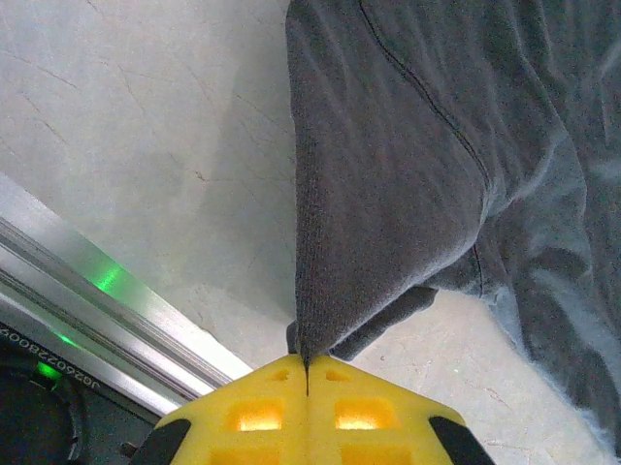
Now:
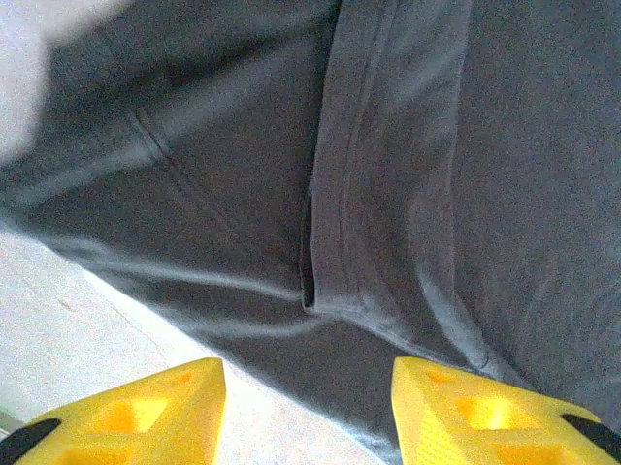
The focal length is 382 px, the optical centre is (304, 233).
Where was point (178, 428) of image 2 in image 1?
on the gripper
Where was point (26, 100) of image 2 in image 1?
out of view
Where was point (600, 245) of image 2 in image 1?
out of view
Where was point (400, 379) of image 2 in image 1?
on the gripper
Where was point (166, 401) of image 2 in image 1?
on the gripper
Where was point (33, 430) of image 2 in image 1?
on the gripper
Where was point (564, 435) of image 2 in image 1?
on the gripper
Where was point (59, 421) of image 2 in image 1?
on the gripper
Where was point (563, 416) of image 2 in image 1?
on the gripper
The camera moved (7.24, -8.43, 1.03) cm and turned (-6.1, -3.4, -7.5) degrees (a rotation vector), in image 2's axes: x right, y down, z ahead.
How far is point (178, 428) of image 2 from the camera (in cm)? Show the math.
In image 1: it moves with the camera, so can't triangulate
Depth by eye ≈ 6.2 cm
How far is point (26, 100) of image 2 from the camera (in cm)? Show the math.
In image 1: out of view, so can't triangulate
Depth by eye ≈ 14.2 cm
